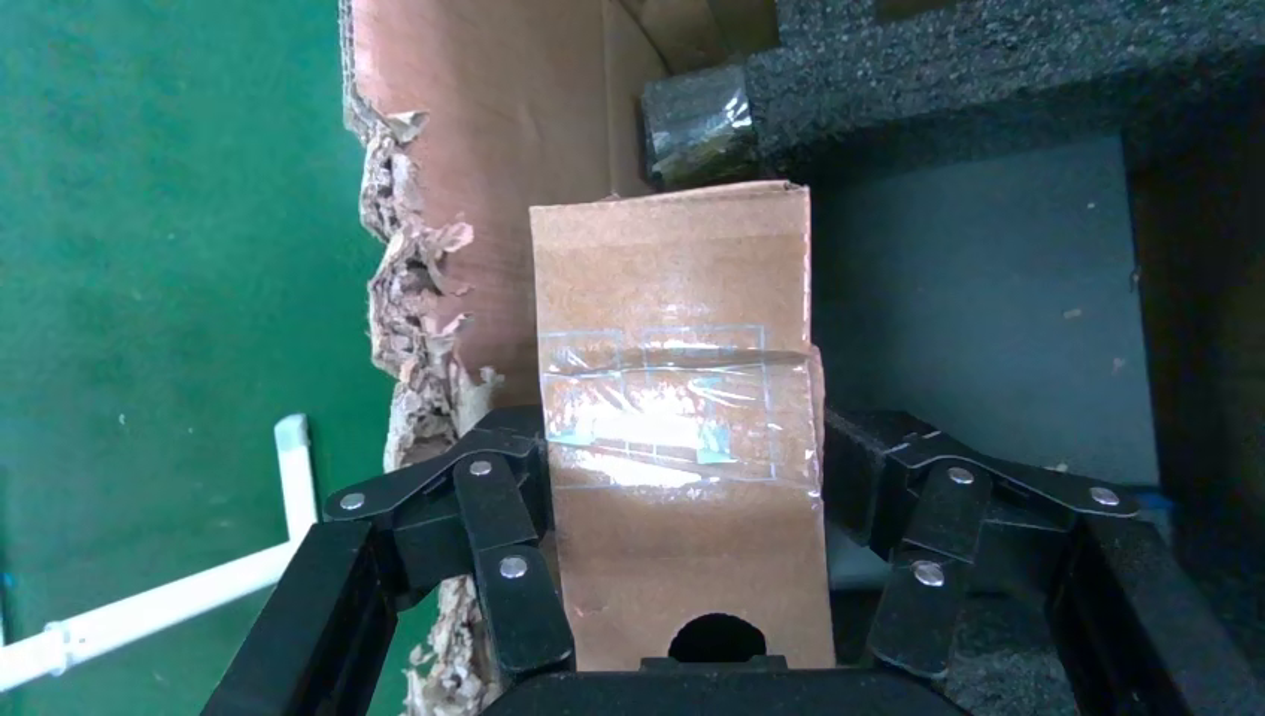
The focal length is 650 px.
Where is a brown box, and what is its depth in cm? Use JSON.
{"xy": [677, 358], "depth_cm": 13.5}
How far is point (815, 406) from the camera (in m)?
0.133
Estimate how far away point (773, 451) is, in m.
0.133
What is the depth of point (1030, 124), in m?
0.292
